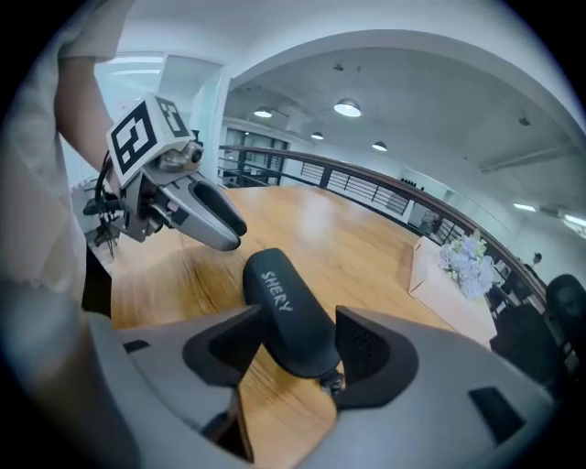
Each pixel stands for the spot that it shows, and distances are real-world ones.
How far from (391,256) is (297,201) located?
400 mm

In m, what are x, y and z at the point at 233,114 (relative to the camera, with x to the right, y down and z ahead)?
(-1.858, -3.723, 3.137)

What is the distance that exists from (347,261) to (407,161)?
5839 mm

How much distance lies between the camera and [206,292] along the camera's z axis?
0.523ft

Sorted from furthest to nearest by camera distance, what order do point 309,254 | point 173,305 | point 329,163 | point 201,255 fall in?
point 329,163 → point 309,254 → point 201,255 → point 173,305

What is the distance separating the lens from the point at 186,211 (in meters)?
0.11

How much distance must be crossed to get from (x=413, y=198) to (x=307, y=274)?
863 mm

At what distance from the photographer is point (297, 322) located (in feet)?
0.33

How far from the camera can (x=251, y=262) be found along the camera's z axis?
6.15 inches

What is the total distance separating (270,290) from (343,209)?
593mm

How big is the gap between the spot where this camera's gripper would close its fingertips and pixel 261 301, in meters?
0.02

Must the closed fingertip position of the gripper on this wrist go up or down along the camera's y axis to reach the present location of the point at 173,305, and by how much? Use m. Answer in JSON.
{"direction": "down", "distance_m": 0.030}

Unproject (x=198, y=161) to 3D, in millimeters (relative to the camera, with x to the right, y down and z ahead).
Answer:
(-129, -102, 147)

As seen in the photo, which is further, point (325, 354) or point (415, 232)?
point (415, 232)

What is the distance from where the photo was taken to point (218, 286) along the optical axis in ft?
0.57

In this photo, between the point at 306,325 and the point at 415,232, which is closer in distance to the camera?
the point at 306,325

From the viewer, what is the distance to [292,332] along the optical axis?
9.6 cm

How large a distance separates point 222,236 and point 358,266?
267mm

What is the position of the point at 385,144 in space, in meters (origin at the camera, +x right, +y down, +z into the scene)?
(3.104, -3.246, 3.717)

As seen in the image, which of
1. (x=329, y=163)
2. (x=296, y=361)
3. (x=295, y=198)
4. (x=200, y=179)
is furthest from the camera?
(x=329, y=163)

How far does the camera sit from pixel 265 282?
134 millimetres

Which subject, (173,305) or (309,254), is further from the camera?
(309,254)

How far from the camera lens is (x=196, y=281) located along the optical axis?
167mm

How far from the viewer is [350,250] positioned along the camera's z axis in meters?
0.33

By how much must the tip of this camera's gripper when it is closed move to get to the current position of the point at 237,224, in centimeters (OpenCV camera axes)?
(-8.1, -7.4, 9.4)

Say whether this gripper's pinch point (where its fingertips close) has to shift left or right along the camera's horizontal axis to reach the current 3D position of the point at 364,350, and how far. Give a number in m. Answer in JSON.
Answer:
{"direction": "right", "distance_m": 0.043}

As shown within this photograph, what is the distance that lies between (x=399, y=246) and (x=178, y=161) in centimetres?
59.4
